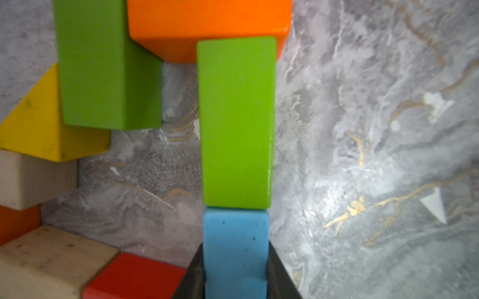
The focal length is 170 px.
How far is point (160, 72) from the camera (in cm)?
8.8
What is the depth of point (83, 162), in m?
0.10
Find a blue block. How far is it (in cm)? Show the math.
Position in the image: (234, 233)
Opposite edges: (203, 252), (268, 252)
Apparent span = 268 - 203 = 65 px
Physical span ≈ 2.8 cm
Distance = focal length * physical span / apparent span = 170 * 2.8 / 65 = 7.3 cm
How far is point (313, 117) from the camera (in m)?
0.09
